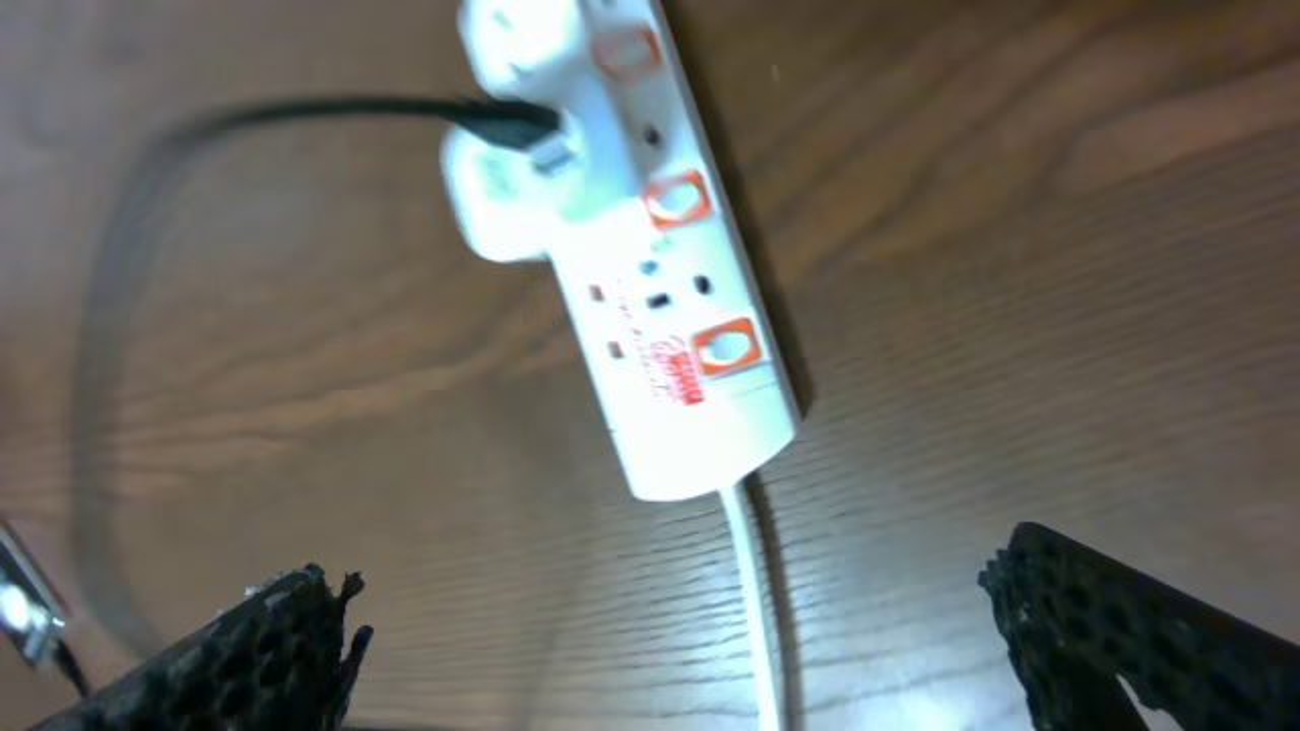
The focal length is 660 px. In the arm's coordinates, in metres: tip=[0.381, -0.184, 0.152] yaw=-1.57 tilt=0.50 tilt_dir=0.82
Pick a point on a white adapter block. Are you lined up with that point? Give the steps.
White adapter block: pixel (602, 202)
Going straight down, the gripper lands at: (810, 418)
Error right in the picture: about -0.058 m
Error up in the picture: about 0.074 m
Picture right, in the arm's axes = (cos(yaw), sin(yaw)) = (cos(-1.57), sin(-1.57)) = (0.001, -1.000)
Picture up, in the arm's axes = (-sin(yaw), cos(yaw)) = (1.000, 0.001)
Move = error right * picture right + error up * picture up = -0.058 * (0.001, -1.000) + 0.074 * (1.000, 0.001) = (0.074, 0.058) m
New position = tip + move = (0.381, -0.184) + (0.074, 0.058) = (0.455, -0.126) m
Distance to move = sqrt(0.074^2 + 0.058^2) = 0.094 m
Lined up (within 0.02 m)? 0.094 >= 0.02, so no
